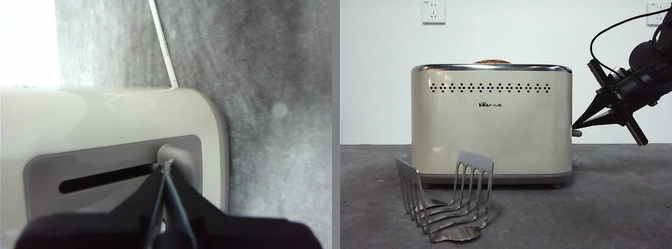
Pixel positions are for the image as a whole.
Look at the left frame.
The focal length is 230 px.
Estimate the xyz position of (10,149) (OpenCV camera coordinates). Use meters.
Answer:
(-0.071, 0.011, 0.105)

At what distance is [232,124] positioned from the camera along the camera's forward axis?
0.196m

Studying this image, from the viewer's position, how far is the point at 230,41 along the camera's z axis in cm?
19.0

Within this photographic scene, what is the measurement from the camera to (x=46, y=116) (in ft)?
0.390

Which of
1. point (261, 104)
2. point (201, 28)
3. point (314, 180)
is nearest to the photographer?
point (314, 180)

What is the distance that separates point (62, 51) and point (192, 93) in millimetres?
726

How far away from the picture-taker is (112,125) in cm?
13.3

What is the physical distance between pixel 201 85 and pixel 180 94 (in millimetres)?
47

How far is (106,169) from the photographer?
128 mm

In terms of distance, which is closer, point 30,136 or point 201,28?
point 30,136

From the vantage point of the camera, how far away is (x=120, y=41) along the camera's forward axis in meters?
0.372

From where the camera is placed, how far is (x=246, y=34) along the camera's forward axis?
0.586ft

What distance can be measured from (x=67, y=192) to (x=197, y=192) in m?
0.066

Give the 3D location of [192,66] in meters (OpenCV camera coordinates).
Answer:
(0.022, -0.057, 0.230)

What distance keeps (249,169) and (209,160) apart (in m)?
0.039

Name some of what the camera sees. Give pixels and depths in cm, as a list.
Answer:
- lever knob (166, 152): 14.8 cm

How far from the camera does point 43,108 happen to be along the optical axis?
12.1 centimetres

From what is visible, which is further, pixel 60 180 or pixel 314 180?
pixel 314 180
